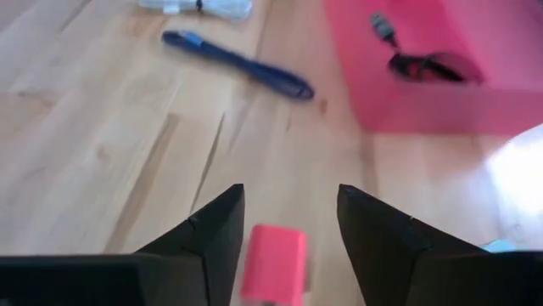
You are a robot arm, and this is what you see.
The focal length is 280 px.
**Question:** Gripper-to-cube at column 273, row 263 alignment offset, please.
**Answer:** Shift 0.009 m left and 0.049 m down.

**Question:** What's the approach distance from the fingertips to the cube at column 273, row 263?
**Answer:** Looks like 0.019 m.

